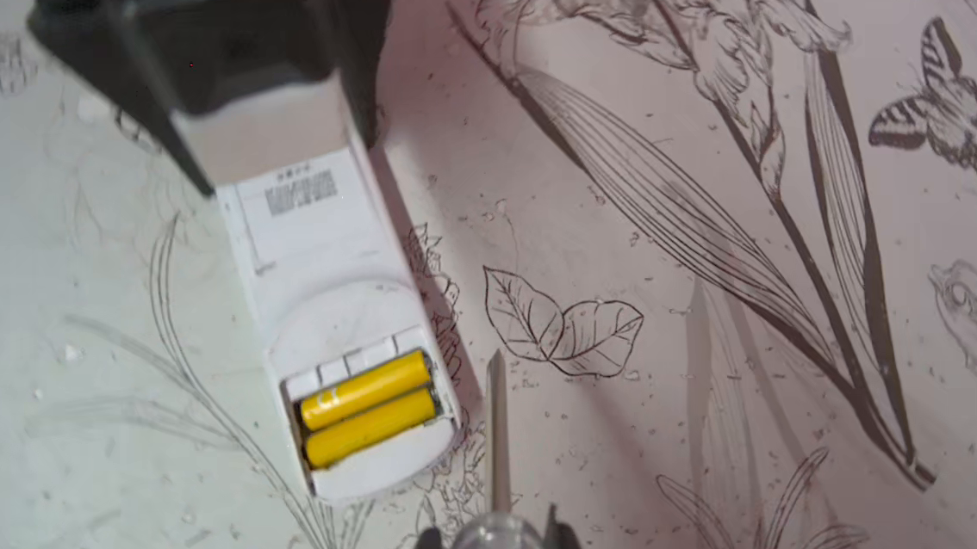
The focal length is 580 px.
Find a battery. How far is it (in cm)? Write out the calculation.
Location: (377, 424)
Endpoints: (306, 456), (432, 398)
Size in pixels = √((432 − 306)² + (456 − 398)²) = 139 px
Real size ≈ 4.3 cm
Depth = focal length × real size / size in pixels = 580 × 4.3 / 139 = 17.9 cm
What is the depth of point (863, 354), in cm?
24.5
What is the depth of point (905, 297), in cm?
25.8
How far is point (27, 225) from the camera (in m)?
0.206
